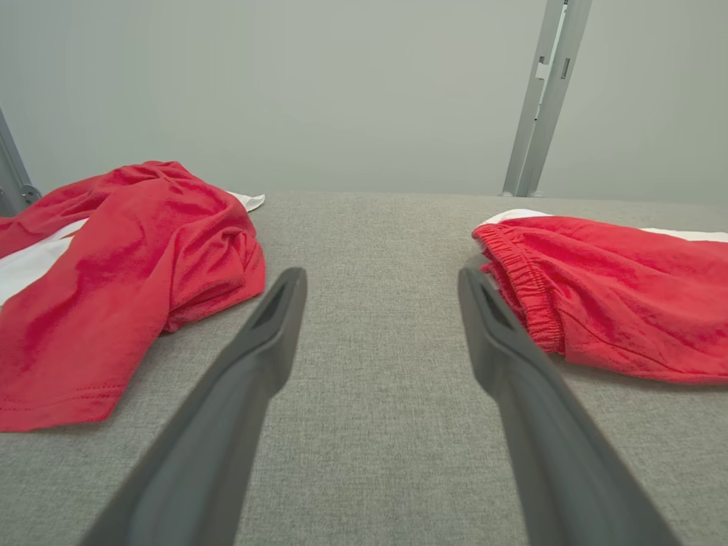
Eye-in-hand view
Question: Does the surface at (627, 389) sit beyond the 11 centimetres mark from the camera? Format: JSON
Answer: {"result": true}

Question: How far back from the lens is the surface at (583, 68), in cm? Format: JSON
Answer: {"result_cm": 66.7}

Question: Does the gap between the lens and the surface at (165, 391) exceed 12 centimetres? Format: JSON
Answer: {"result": true}

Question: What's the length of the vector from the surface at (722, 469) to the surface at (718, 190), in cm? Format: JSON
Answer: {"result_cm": 91.3}

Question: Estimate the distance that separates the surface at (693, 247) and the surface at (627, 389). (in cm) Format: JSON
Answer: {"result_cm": 16.8}

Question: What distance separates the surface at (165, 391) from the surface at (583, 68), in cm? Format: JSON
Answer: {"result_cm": 81.4}

